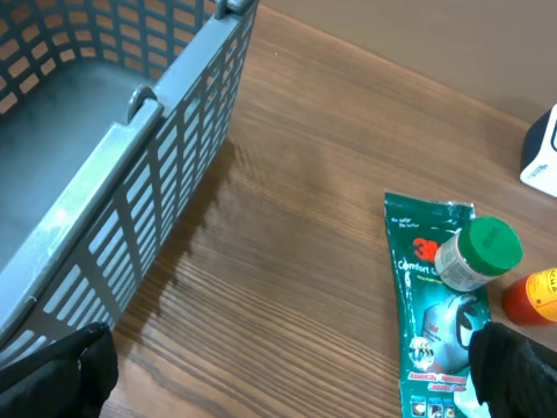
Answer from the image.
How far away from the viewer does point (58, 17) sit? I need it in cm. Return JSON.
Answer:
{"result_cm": 46.4}
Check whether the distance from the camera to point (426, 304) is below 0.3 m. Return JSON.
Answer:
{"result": false}
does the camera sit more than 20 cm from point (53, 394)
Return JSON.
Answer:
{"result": false}
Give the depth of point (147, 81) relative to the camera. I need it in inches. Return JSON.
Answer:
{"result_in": 20.6}
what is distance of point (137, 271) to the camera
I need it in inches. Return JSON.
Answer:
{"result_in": 13.5}
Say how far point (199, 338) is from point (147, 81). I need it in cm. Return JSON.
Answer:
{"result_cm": 34.6}
